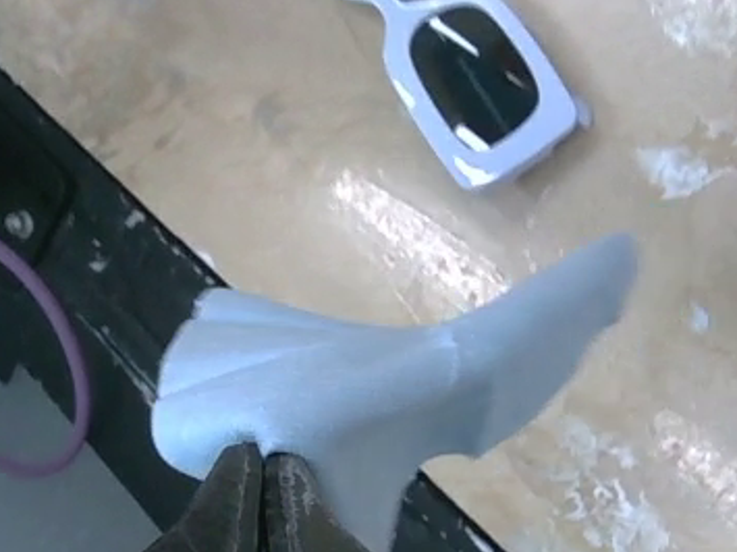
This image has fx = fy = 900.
the surface at x=349, y=362 z-depth:
5.8 inches
sensor-to-surface at x=557, y=254 distance:
12.7 inches
measured depth of the surface at x=3, y=225:
17.7 inches
measured depth of the surface at x=326, y=200:
14.5 inches
